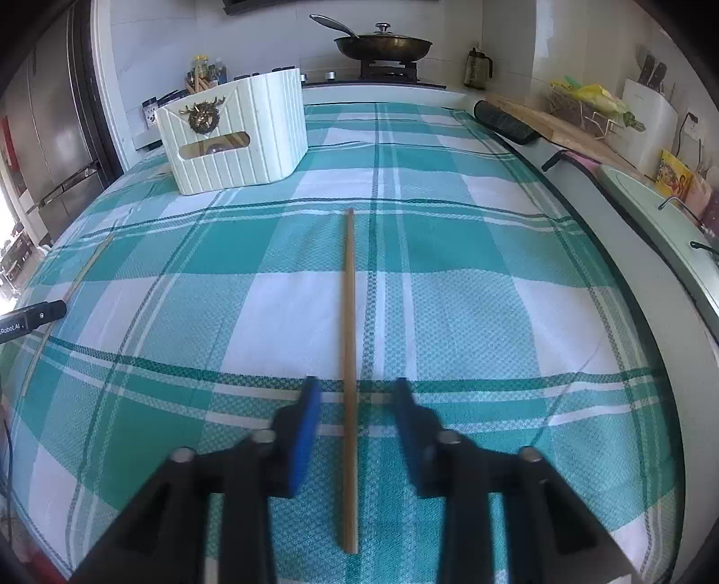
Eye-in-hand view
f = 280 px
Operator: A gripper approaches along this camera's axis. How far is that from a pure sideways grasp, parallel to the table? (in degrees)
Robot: 49°
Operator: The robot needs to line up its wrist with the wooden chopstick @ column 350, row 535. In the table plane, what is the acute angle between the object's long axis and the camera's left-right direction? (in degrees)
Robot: 89°
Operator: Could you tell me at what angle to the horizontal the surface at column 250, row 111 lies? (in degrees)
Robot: 90°
